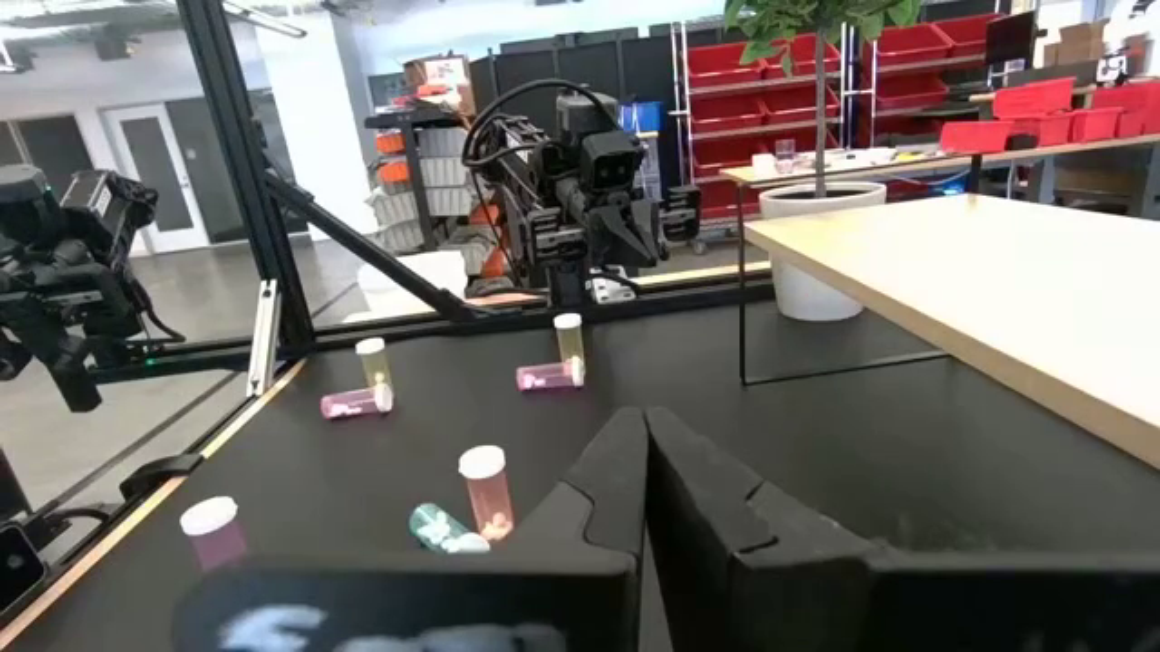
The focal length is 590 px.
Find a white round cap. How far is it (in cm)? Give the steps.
Location: (481, 462)
Edge pixels: (459, 462), (504, 462)
Size in the image = 504 - 459 = 45 px
Actual size ~ 2.8 cm
Depth = focal length * actual size / size in the image = 590 * 2.8 / 45 = 36.7 cm
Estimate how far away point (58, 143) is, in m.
4.337
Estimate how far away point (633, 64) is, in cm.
438.4
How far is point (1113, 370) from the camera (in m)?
0.189
